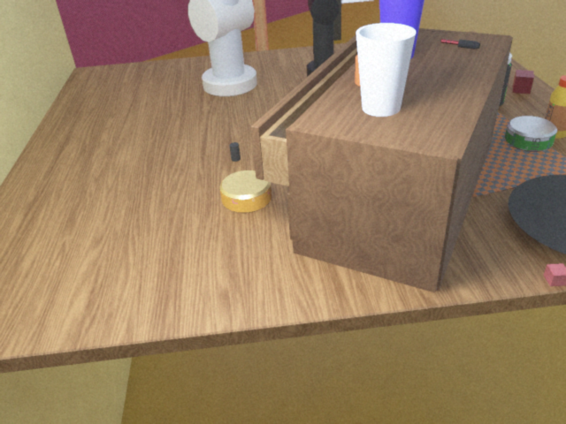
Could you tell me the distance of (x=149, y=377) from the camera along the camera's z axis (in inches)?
65.20

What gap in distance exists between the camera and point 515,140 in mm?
947

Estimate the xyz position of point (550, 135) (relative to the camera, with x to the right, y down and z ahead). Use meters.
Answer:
(0.482, -0.138, 0.924)

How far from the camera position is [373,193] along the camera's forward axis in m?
0.628

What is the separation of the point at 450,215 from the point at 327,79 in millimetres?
339

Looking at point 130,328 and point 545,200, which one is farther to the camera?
point 545,200

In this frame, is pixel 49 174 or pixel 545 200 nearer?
pixel 545 200

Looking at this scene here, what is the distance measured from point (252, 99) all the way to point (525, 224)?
0.689 m

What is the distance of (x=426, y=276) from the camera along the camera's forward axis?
0.663 meters

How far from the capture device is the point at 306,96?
0.777 m

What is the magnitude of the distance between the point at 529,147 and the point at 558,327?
1.051m

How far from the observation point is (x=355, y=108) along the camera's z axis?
67.3 cm

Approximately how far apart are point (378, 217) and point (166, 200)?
0.402 m

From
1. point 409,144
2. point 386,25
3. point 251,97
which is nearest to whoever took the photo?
point 409,144

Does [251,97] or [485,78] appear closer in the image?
[485,78]

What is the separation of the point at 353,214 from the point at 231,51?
688 millimetres

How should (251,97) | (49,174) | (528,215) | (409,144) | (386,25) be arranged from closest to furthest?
(409,144) → (386,25) → (528,215) → (49,174) → (251,97)

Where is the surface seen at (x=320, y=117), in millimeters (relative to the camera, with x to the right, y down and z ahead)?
(48, -122, 658)

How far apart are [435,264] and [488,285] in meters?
0.092

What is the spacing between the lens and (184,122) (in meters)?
1.132

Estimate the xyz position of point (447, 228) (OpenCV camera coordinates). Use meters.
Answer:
(0.197, 0.020, 0.613)

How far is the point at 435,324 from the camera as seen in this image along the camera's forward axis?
1765mm

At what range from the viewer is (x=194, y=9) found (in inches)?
45.38
